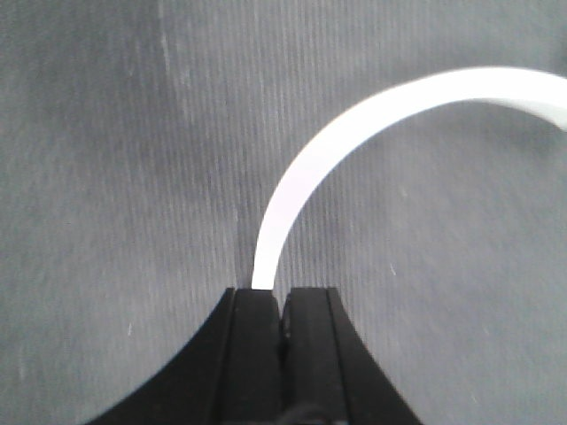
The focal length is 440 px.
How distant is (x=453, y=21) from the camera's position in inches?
6.42

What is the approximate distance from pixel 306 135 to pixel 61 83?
0.306 feet

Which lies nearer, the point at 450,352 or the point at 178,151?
the point at 178,151

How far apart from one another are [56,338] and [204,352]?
5.20 inches

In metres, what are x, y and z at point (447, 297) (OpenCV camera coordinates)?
(0.073, 0.044, 0.185)

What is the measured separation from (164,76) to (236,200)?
0.178ft

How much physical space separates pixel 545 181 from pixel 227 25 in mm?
139

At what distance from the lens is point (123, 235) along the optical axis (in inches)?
6.94

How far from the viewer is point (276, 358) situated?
0.084 metres

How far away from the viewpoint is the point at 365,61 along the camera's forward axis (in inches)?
6.49

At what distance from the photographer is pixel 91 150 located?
169mm

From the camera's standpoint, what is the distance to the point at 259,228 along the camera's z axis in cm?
17.6

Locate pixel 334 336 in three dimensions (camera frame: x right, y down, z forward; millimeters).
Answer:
(12, 29, 89)

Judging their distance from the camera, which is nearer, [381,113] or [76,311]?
[381,113]

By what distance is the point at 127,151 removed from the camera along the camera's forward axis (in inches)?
6.65

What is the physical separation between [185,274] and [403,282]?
9.0cm

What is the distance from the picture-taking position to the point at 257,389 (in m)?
0.075

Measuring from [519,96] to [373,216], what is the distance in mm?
67

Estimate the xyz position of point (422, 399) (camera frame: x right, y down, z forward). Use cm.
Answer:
(6.5, 9.1, 19.4)

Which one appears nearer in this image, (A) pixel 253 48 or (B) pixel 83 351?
(A) pixel 253 48

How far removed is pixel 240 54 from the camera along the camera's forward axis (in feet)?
0.534
